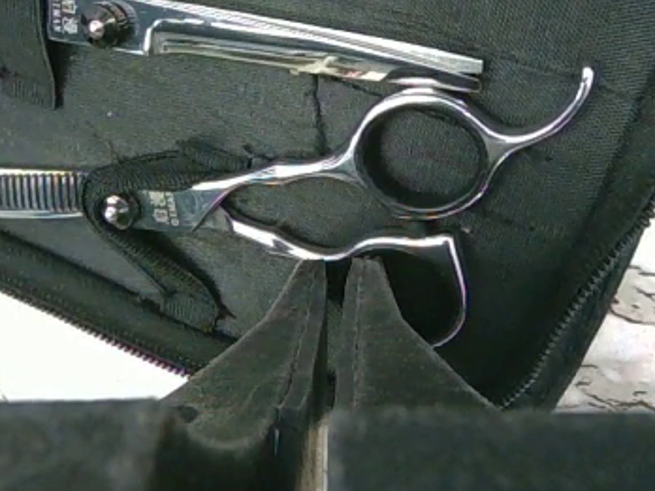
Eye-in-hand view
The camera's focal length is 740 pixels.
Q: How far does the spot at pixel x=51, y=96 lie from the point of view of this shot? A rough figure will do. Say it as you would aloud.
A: Sixteen centimetres
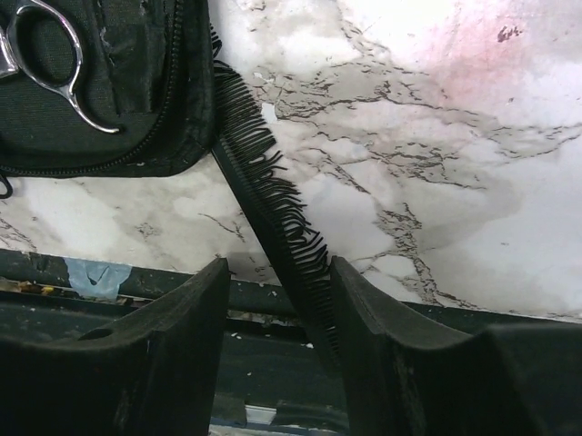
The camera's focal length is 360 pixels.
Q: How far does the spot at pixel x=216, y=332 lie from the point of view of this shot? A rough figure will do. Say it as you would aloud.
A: Twelve centimetres
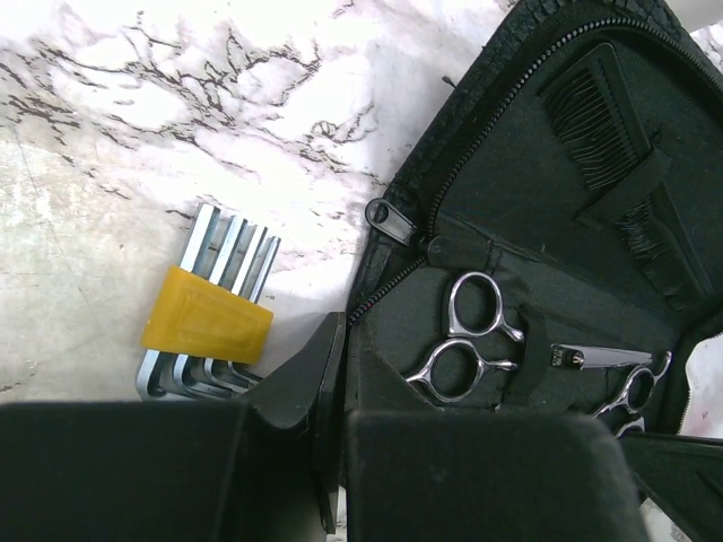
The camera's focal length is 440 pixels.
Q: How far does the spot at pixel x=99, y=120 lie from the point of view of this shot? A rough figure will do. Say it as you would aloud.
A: Twelve centimetres
